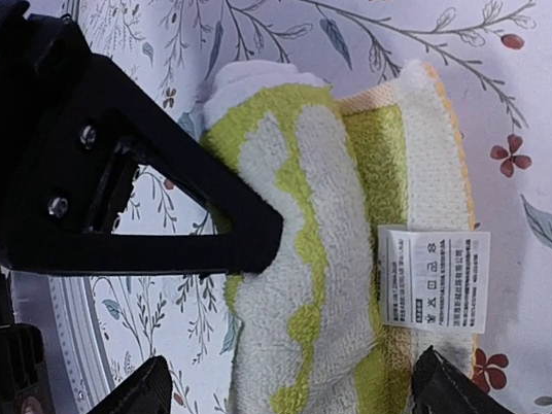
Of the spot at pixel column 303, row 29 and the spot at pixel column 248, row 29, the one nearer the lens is the spot at pixel column 303, row 29.
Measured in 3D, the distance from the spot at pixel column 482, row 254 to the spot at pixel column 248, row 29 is 0.148 m.
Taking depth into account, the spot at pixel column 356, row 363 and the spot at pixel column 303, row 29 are 0.133 m apart.
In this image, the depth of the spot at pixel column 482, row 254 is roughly 0.084 m.
